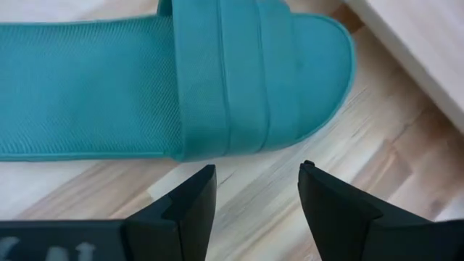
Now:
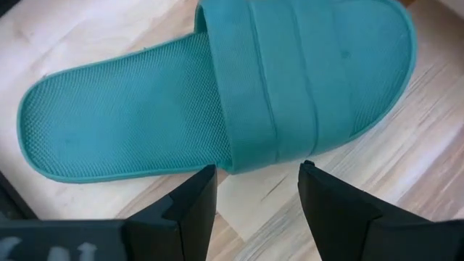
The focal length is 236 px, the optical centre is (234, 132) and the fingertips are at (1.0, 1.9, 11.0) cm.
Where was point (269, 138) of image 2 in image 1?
[222, 130]
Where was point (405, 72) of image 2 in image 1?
[344, 89]
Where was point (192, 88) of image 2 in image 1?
[147, 71]
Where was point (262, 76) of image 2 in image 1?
[222, 70]
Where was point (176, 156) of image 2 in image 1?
[120, 140]
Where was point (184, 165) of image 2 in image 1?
[128, 150]
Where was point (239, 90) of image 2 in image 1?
[198, 79]
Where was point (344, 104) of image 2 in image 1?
[294, 108]
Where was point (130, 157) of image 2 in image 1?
[65, 136]
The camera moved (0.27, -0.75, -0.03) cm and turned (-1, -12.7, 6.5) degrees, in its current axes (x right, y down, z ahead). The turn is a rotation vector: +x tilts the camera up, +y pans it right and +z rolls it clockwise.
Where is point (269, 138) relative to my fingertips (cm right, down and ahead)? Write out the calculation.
Match in image 1: (222, 130)
Lens distortion: small
With the camera's turn undone = (222, 130) rotated by (1, 12.7, -6.5) degrees = (274, 124)
Shift in y = 124 - 138 = -14 px
Pixels from centre = 124 - 132 = -8 px
Depth = (focal length * move down - pixels from centre * move ahead) / shift = (236 * (-0.75) - (-8) * (-0.03)) / (-14) = (-177 - 0.24) / (-14) = -177.24 / (-14) = 12.7 cm
Right of the camera = (x - centre x) * depth / focal length = (269 - 234) * 12.7 / 236 = 1.9 cm
Down from the camera = (y - centre y) * depth / focal length = (138 - 132) * 12.7 / 236 = 0.3 cm
From the fingertips = (right, down, depth) - fingertips = (1.9, 0.3, 12.7) - (1.0, 1.9, 11.0) = (0.9, -1.6, 1.7) cm
Between the fingers? no
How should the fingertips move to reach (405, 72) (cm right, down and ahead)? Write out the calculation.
Match in image 1: (344, 89)
Lens distortion: small
With the camera's turn undone = (344, 89) rotated by (1, 12.7, -6.5) degrees = (410, 61)
Shift in y = 61 - 72 = -11 px
Pixels from centre = 61 - 132 = -71 px
Depth = (focal length * move down - pixels from centre * move ahead) / shift = (236 * (-0.75) - (-71) * (-0.03)) / (-11) = (-177 - 2.13) / (-11) = -179.13 / (-11) = 16.3 cm
Right of the camera ~ 12.0 cm
Down from the camera ~ -4.2 cm
From the fingertips = (right, down, depth) - fingertips = (12.0, -4.2, 16.3) - (1.0, 1.9, 11.0) = (11.0, -6.1, 5.3) cm
Between the fingers? no
